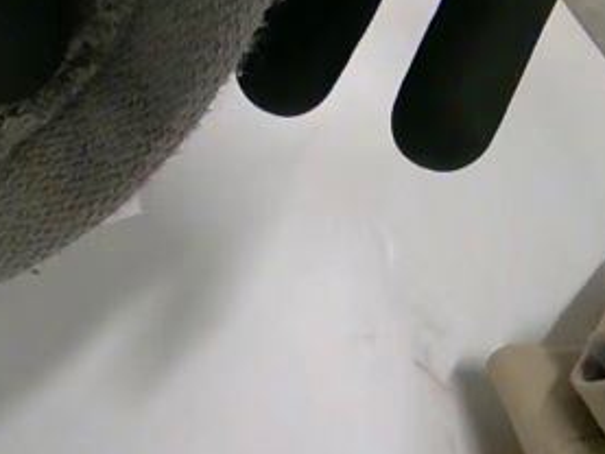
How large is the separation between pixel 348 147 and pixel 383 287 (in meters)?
0.049

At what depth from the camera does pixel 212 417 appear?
20.6 cm

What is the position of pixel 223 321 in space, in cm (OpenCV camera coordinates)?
(-2.0, 2.4, 22.0)

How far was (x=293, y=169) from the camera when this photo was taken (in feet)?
0.876

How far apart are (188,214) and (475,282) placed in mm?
129

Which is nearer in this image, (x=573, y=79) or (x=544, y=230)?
(x=544, y=230)

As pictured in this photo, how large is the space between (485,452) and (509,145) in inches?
6.19

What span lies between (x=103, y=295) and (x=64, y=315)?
12 mm

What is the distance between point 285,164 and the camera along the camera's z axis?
0.264m

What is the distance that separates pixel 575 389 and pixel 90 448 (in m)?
0.142

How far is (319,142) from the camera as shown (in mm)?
283

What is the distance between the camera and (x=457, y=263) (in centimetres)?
31.4

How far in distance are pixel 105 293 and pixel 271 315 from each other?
0.172ft

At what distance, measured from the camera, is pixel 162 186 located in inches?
8.79

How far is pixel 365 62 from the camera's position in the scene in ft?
1.083

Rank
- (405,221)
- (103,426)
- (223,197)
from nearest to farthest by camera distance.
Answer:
(103,426)
(223,197)
(405,221)

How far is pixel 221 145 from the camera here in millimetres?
247

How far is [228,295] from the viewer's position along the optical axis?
22.5 cm

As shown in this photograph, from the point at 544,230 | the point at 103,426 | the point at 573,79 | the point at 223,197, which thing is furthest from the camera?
the point at 573,79

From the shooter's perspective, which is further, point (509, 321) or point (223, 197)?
point (509, 321)

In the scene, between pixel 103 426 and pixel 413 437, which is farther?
pixel 413 437

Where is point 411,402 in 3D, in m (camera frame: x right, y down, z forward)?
(0.030, 0.050, 0.261)

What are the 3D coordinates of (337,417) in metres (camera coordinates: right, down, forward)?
(0.008, 0.050, 0.236)
